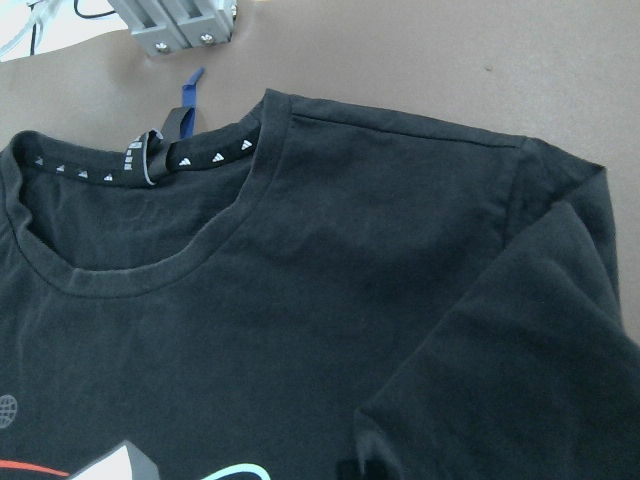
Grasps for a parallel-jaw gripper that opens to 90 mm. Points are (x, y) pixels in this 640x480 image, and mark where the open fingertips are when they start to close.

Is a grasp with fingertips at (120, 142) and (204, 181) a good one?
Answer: Yes

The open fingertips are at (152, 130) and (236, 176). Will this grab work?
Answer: No

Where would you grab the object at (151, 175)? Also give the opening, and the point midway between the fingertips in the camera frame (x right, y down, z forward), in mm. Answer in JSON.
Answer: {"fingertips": [[165, 126], [170, 193]], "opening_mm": 48, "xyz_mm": [-93, -48, 281]}

